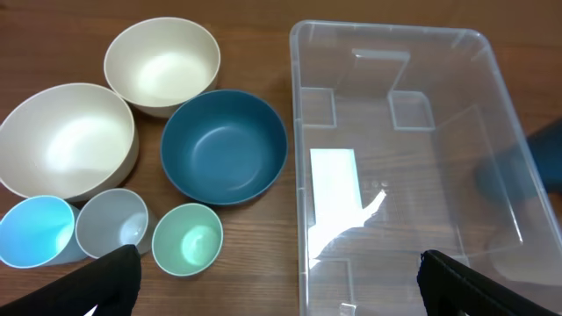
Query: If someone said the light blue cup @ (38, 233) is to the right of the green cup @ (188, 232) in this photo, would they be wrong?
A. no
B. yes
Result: B
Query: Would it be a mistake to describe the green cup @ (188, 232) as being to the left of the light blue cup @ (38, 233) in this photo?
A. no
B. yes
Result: B
